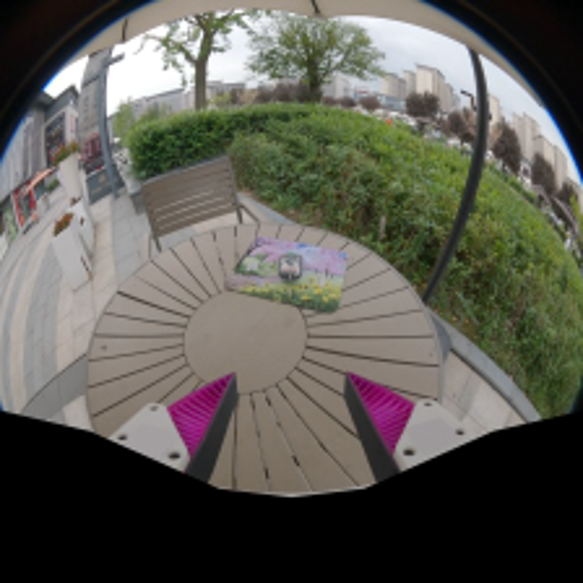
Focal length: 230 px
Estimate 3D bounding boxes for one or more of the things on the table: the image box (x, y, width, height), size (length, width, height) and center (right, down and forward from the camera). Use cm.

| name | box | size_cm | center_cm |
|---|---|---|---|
| floral placemat | [226, 237, 123, 75] | [26.7, 20.9, 2.7] | [-0.1, -6.2, 55.6] |

